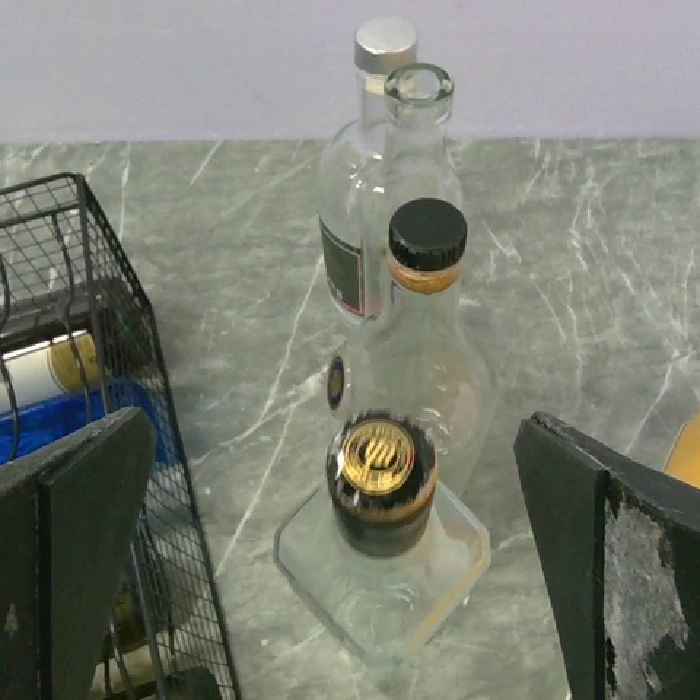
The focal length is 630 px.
Give the distance from the end effector fingertips to the bottle at (387, 32). Use inches.
Around 9.9 in to the bottle at (387, 32).
Is the separation between the black cap at (426, 222) and the tool tip below 2.5 in?
no
Left/right offset of the gold emblem at (379, 445) with respect to the end effector, in inches?
Something like 0.4 in to the right.
